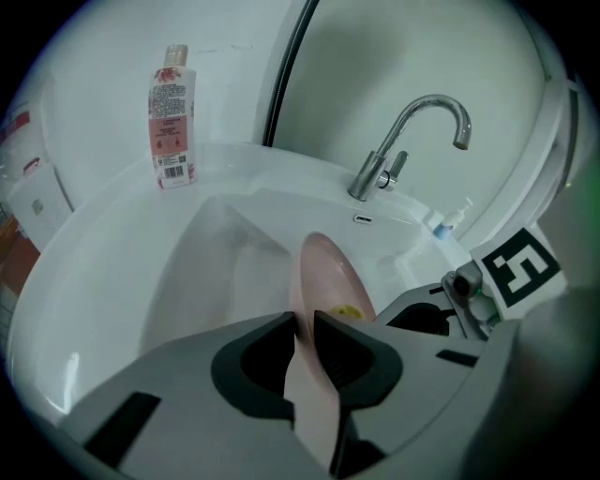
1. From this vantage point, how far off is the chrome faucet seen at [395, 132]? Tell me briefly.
202 millimeters.
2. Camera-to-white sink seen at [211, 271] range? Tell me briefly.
Approximately 193 millimeters.
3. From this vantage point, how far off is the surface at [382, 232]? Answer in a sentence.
The depth is 322 millimeters.
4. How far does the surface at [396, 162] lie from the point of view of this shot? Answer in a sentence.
The camera is 277 millimeters from the surface at [396, 162].
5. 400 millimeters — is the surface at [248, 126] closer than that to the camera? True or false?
true
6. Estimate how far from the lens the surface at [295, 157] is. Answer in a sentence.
I'd say 277 millimeters.
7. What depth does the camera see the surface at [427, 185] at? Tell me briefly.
Approximately 487 millimeters.
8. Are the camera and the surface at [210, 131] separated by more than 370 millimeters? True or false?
false
